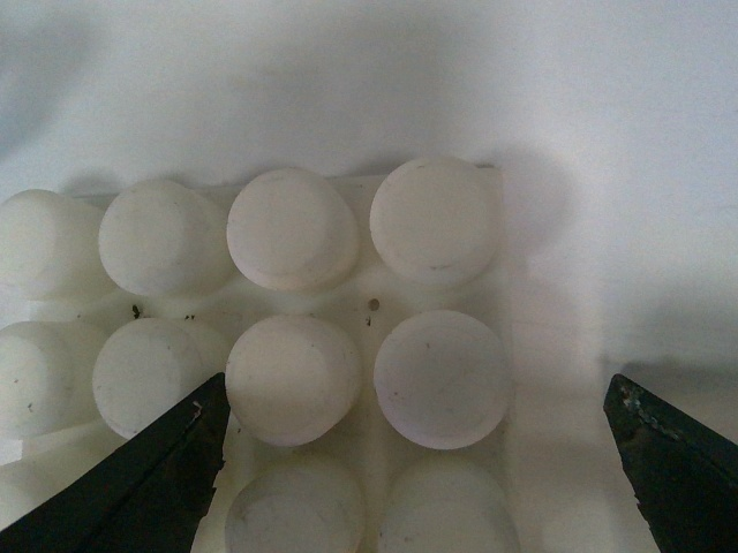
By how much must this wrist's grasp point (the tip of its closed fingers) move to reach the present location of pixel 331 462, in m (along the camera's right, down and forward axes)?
(-0.016, 0.017, 0.000)

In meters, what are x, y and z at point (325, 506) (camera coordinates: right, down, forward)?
(-0.009, 0.045, 0.091)

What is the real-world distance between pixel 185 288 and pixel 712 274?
0.119 m

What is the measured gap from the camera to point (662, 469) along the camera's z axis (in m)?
0.081

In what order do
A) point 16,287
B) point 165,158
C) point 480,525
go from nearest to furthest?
point 480,525 → point 16,287 → point 165,158

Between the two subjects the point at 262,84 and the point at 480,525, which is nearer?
the point at 480,525

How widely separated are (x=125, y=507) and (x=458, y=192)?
0.077 metres

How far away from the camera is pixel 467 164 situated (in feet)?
0.307

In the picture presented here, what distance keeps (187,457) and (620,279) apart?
9.9 centimetres

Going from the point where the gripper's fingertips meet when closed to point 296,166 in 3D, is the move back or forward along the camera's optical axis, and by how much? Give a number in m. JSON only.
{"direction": "forward", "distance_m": 0.021}

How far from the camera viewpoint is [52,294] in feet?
0.364

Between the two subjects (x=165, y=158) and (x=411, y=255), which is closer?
(x=411, y=255)

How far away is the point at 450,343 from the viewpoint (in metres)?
0.088

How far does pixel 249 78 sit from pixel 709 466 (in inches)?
5.27

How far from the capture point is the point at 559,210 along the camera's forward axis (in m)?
0.109

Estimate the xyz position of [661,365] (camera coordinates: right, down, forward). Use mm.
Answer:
(66, 19, 102)

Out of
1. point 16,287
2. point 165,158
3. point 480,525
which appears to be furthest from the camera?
point 165,158

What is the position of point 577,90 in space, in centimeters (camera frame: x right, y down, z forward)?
(5.1, -4.7, 11.1)

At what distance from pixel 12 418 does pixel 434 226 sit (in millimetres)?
103

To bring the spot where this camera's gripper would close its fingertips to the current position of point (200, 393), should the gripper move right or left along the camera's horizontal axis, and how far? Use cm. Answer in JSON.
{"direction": "left", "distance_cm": 4.1}

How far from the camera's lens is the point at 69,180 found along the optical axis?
0.134 meters

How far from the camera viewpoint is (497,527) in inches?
3.38

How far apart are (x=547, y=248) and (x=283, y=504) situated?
8.1 centimetres

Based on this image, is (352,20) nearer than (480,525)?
No

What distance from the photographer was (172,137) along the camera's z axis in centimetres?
12.9

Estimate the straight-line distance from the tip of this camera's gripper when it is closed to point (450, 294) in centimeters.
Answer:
2.3

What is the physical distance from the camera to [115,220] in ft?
0.337
